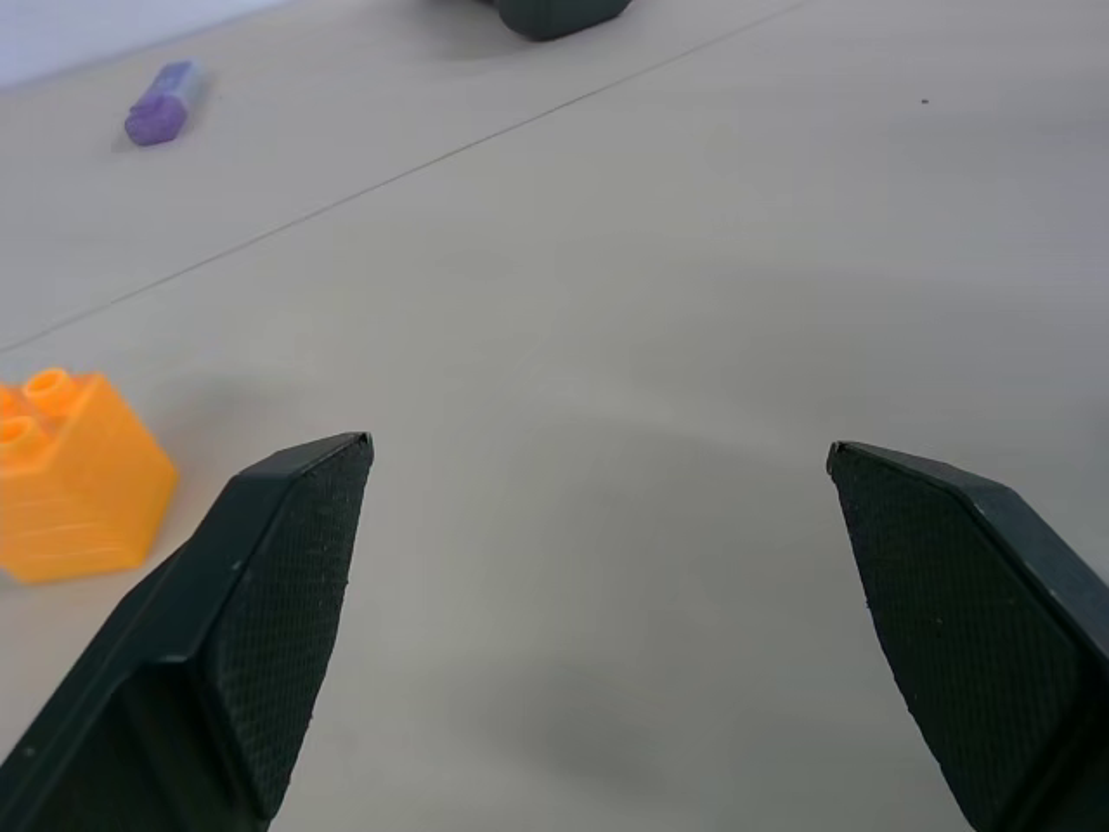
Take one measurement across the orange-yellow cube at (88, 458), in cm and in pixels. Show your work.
Actual size ≈ 5.0 cm
Opposite edges: (88, 377), (88, 574)
Size in the image = 574 - 377 = 197 px
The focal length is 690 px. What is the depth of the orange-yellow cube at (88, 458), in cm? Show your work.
Distance from the camera = focal length * actual size / size in the image = 690 * 5.0 / 197 = 17.5 cm
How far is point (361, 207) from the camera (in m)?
0.305
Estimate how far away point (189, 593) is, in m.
0.060
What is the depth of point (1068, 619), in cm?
5.9
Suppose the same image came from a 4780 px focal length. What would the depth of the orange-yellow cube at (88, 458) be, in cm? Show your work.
Distance from the camera = focal length * actual size / size in the image = 4780 * 5.0 / 197 = 121.3 cm
